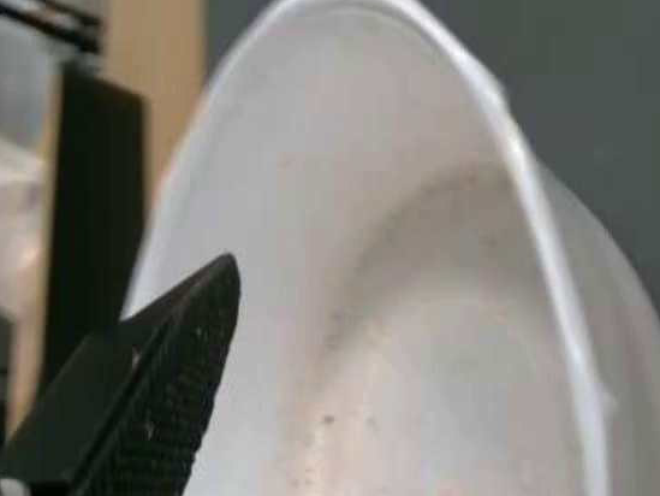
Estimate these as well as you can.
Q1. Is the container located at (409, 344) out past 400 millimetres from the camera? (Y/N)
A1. N

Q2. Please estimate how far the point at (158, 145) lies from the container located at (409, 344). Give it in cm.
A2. about 33 centimetres

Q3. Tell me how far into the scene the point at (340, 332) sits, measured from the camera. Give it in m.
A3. about 0.30 metres

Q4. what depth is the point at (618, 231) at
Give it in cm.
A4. about 19 centimetres

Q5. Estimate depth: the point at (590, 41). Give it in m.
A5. about 0.21 metres

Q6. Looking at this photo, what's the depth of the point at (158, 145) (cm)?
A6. about 52 centimetres

